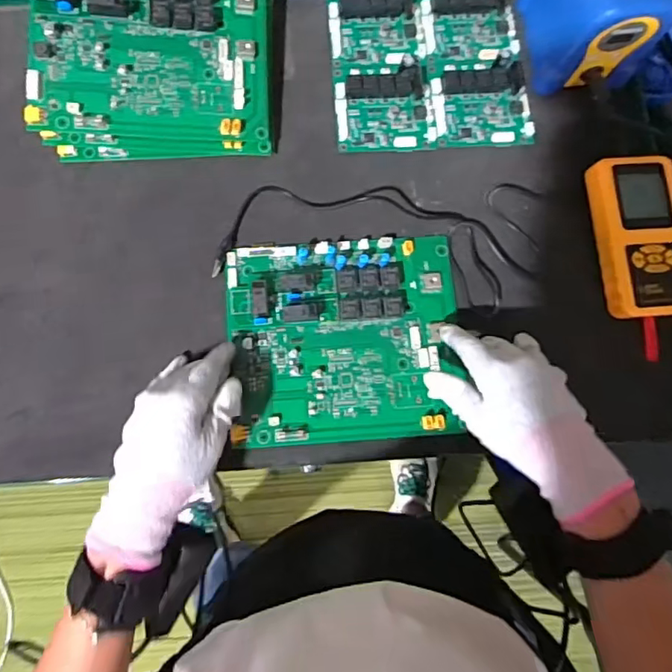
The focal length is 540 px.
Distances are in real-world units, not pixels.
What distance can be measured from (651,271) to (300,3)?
41.4 centimetres

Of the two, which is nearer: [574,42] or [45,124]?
[45,124]

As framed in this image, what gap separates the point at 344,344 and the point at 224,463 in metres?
0.14

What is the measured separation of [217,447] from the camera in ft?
1.26

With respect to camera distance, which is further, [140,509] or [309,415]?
[309,415]

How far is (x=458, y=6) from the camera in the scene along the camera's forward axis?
20.06 inches

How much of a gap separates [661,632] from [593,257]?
292 millimetres

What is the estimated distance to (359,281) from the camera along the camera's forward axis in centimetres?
48.0

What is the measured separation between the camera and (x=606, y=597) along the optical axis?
37.6cm

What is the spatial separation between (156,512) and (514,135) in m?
0.44

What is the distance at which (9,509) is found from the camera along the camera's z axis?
127.8cm

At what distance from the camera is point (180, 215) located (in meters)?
0.47

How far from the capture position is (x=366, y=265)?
48.1cm

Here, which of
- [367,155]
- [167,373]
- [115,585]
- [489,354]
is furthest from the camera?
[367,155]

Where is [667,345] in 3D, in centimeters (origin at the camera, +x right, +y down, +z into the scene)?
(28.4, 0.3, 49.8)

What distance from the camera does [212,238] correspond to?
47.4cm

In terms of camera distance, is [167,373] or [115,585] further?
[167,373]

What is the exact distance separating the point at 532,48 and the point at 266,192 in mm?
299

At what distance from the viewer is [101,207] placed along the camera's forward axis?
1.497ft

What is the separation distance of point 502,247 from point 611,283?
96 millimetres

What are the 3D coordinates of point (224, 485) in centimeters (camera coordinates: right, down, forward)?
(-25.9, 32.7, 127.2)

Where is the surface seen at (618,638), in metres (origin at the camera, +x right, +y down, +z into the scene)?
(0.170, 0.179, 0.374)

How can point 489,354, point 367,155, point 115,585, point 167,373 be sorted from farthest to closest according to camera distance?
1. point 367,155
2. point 167,373
3. point 489,354
4. point 115,585
